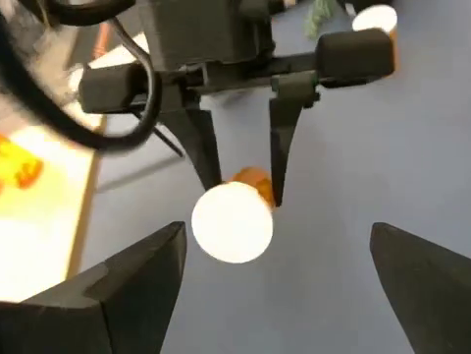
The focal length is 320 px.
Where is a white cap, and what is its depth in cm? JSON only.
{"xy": [232, 214], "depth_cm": 17.4}
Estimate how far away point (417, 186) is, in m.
0.306
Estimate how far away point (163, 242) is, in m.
0.086
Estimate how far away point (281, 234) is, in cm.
34.3
